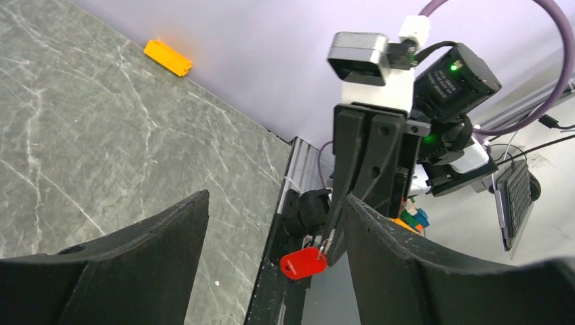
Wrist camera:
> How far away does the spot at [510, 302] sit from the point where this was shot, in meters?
0.042m
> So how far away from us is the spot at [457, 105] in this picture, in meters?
0.272m
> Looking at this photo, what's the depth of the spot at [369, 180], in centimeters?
23.1cm
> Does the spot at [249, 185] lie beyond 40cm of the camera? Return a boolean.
true
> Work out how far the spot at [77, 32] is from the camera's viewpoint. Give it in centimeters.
62.5cm
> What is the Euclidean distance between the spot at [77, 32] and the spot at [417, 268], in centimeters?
80.0cm
